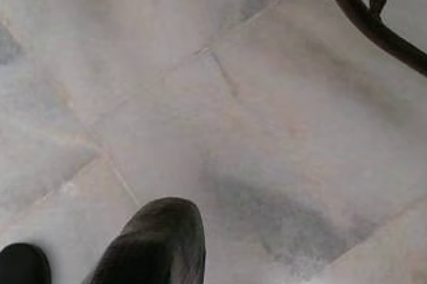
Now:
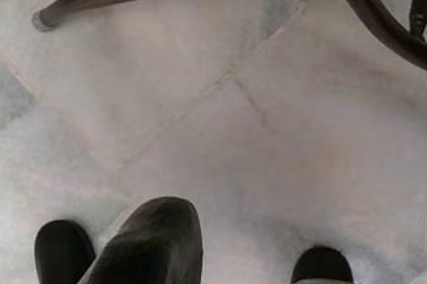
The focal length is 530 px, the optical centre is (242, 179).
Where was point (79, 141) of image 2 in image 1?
[59, 91]
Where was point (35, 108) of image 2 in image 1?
[22, 58]
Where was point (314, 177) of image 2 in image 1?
[274, 146]
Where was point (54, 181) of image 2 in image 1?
[30, 126]
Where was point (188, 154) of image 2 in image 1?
[161, 114]
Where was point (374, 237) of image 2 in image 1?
[323, 205]
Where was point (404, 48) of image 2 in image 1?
[363, 21]
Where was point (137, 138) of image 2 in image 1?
[115, 95]
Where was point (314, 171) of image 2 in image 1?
[274, 140]
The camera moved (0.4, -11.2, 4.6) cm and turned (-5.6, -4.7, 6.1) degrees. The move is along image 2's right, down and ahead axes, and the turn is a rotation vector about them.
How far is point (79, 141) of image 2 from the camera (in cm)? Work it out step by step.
Match in image 1: (59, 91)
Lens distortion: small
With the camera's turn undone = (59, 91) rotated by (5.6, 4.7, -6.1) degrees = (92, 57)
Parallax in y = 57 - 141 = -84 px
Pixels from centre = 57 - 179 = -122 px
Depth = (focal length * move down - pixels from centre * move ahead) / parallax = (530 * (-11.2) - (-122) * 4.6) / (-84) = (-5936 - (-561.2)) / (-84) = -5374.8 / (-84) = 64.0 cm
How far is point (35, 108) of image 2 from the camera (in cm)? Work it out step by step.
Match in image 1: (22, 58)
Lens distortion: small
With the camera's turn undone = (22, 58) rotated by (5.6, 4.7, -6.1) degrees = (52, 29)
Parallax in y = 29 - 108 = -79 px
Pixels from centre = 29 - 179 = -150 px
Depth = (focal length * move down - pixels from centre * move ahead) / parallax = (530 * (-11.2) - (-150) * 4.6) / (-79) = (-5936 - (-690)) / (-79) = -5246 / (-79) = 66.4 cm
